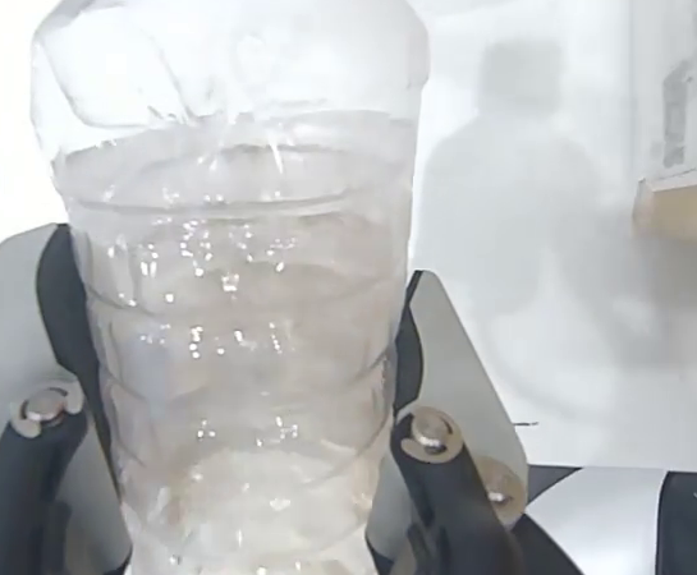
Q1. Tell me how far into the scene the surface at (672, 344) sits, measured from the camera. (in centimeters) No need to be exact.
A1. 26 cm

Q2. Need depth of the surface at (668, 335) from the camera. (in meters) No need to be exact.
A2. 0.26 m

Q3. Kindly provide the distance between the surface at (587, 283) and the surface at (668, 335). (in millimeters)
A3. 35 mm

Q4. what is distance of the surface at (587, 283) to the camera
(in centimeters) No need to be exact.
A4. 26 cm

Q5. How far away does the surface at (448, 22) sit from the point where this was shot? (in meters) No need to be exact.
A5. 0.26 m

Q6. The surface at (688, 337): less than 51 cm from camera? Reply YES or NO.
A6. YES

